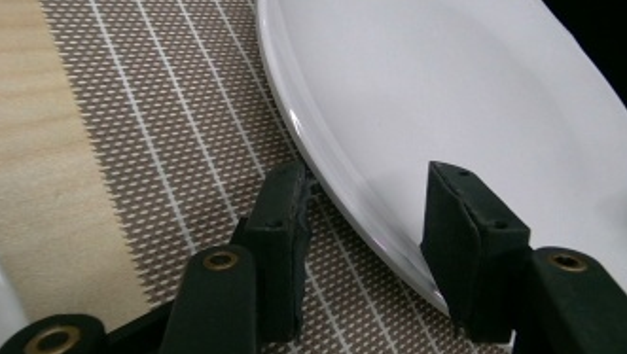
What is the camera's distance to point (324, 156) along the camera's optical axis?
0.318 ft

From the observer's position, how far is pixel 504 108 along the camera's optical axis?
0.630 ft

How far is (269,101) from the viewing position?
130mm

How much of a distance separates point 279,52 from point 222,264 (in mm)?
60

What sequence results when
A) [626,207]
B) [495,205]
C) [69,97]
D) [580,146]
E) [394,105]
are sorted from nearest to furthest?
[495,205] → [69,97] → [394,105] → [626,207] → [580,146]

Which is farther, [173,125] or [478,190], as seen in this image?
[173,125]

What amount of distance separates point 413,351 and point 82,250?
3.33 inches

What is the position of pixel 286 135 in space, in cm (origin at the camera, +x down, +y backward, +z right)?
(-1.2, -12.4, -0.8)

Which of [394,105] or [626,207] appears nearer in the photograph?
[394,105]

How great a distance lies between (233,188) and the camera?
110mm

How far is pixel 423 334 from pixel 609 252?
101 millimetres

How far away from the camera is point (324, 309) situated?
10.4 cm

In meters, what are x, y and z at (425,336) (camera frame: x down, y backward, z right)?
(0.045, -0.113, 0.031)

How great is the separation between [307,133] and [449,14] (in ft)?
0.486

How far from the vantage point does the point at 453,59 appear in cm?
19.0

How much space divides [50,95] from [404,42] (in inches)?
5.26

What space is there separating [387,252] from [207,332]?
0.155ft

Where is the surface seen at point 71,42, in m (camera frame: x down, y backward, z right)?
(-0.035, -0.109, -0.063)

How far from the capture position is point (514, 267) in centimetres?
6.9

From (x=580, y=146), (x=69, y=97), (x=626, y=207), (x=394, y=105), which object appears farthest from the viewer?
(x=580, y=146)

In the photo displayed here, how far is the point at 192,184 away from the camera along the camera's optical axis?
0.105 metres

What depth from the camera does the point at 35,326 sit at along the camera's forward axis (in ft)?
0.186

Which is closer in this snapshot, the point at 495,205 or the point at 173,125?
the point at 495,205
